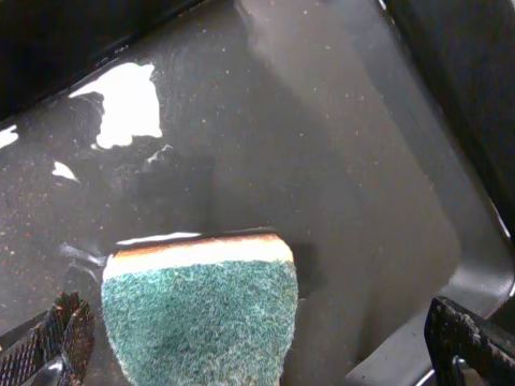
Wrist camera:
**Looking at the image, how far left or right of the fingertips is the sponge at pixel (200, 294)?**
Looks like 15 mm left.

